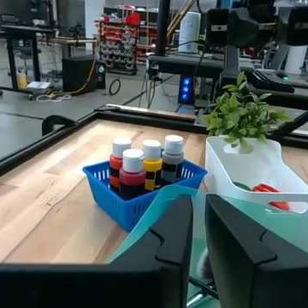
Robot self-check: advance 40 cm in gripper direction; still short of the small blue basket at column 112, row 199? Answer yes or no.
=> no
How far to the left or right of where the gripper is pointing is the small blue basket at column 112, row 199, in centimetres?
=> Close to 9.0 cm left.
